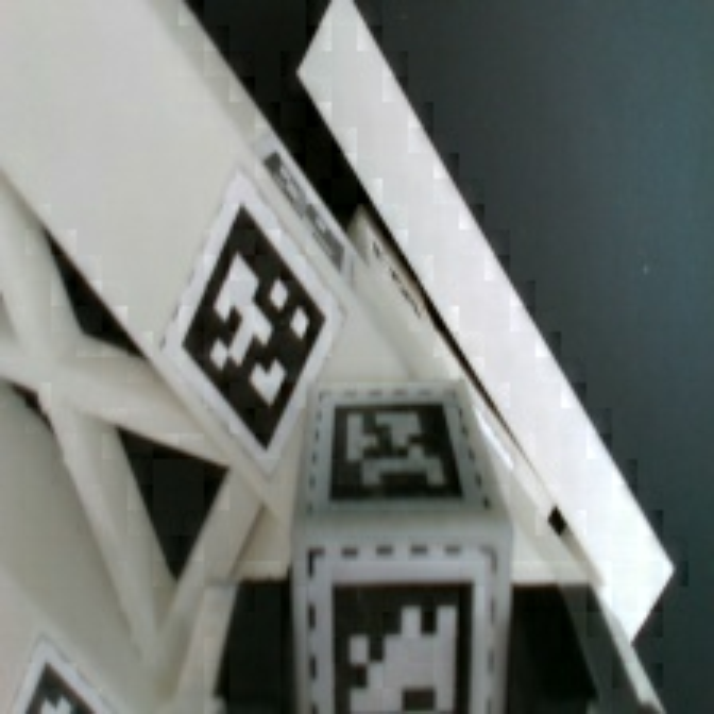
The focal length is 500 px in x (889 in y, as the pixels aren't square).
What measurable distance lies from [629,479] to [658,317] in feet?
0.13

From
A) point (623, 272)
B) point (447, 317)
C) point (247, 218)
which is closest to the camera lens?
point (247, 218)

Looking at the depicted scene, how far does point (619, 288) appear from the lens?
197 mm

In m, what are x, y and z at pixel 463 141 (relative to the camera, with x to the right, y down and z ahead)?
(0.037, -0.044, 0.186)

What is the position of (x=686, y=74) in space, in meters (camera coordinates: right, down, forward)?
(0.119, -0.057, 0.185)

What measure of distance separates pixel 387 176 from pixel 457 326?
0.119ft

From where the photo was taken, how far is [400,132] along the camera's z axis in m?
0.15

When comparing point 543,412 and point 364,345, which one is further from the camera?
point 543,412

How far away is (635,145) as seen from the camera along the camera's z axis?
18.9 cm

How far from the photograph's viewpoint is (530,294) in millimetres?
196

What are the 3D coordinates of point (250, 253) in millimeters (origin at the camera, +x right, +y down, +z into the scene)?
(-23, -11, 105)

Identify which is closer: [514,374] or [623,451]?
[514,374]

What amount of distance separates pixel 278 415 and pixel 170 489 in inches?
4.62

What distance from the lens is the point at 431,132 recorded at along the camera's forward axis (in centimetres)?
18.5

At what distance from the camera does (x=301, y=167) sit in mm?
185

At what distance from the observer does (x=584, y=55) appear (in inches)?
7.19

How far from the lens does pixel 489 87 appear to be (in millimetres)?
183

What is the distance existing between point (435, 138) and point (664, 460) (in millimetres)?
123

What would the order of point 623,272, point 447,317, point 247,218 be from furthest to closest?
point 623,272, point 447,317, point 247,218

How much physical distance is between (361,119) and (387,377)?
63mm

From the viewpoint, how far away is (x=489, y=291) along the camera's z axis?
164 millimetres

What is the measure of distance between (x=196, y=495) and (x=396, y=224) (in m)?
0.11

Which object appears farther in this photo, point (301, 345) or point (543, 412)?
point (543, 412)
